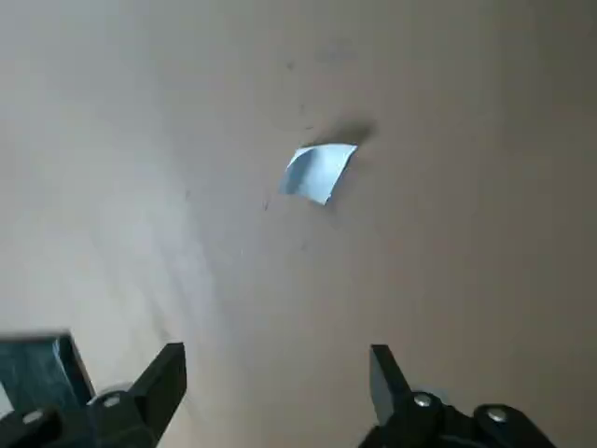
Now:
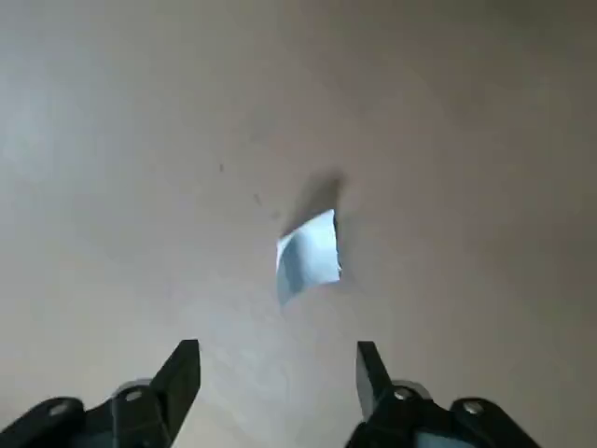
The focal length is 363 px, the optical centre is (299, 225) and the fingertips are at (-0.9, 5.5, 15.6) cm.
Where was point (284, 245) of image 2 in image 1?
[302, 152]
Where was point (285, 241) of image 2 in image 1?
[304, 149]
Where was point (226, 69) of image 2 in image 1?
out of view
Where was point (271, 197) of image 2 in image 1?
[313, 112]
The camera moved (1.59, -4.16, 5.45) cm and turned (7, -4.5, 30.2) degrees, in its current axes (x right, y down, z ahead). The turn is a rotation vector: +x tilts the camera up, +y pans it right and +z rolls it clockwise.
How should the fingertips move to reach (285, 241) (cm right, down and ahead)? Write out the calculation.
In image 1: (304, 149)
Lens distortion: small
With the camera's turn undone = (304, 149) rotated by (-7, 4.5, -30.2) degrees = (304, 193)
Shift in y = 193 - 241 = -48 px
Pixels from centre = 193 - 225 = -32 px
Depth = (focal length * move down - pixels from centre * move ahead) / shift = (363 * (-4.16) - (-32) * 5.45) / (-48) = (-1510.08 - (-174.4)) / (-48) = -1335.68 / (-48) = 27.8 cm
Right of the camera = (x - centre x) * depth / focal length = (285 - 299) * 27.8 / 363 = -1.1 cm
Down from the camera = (y - centre y) * depth / focal length = (241 - 225) * 27.8 / 363 = 1.2 cm
From the fingertips = (right, down, depth) - fingertips = (-1.1, 1.2, 27.8) - (-0.9, 5.5, 15.6) = (-0.2, -4.3, 12.2) cm
Between the fingers? no
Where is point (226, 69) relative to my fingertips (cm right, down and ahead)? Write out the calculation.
In image 1: out of view, so can't triangulate
Depth by eye ~ 26.1 cm
Right of the camera = (x - centre x) * depth / focal length = (226 - 299) * 26.1 / 363 = -5.2 cm
Down from the camera = (y - centre y) * depth / focal length = (69 - 225) * 26.1 / 363 = -11.2 cm
From the fingertips = (right, down, depth) - fingertips = (-5.2, -11.2, 26.1) - (-0.9, 5.5, 15.6) = (-4.3, -16.7, 10.5) cm
Between the fingers? no
